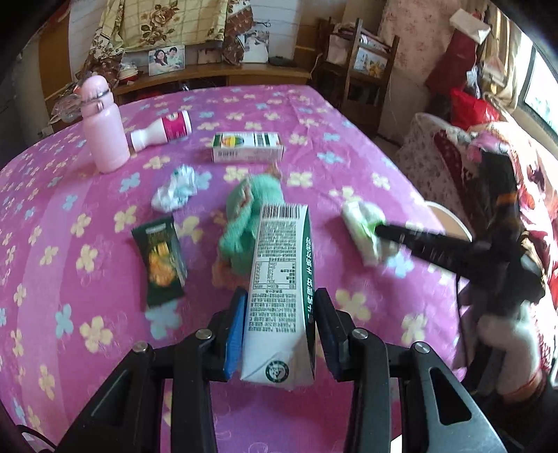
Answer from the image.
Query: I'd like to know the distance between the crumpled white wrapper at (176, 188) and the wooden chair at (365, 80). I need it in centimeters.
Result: 150.8 centimeters
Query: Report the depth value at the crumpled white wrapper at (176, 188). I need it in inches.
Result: 8.4 inches
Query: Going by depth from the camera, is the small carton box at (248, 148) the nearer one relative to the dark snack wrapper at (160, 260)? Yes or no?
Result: No
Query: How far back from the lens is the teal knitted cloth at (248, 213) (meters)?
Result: 0.186 meters
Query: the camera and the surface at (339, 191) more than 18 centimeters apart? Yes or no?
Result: Yes
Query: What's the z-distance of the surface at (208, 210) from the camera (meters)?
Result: 0.239 meters
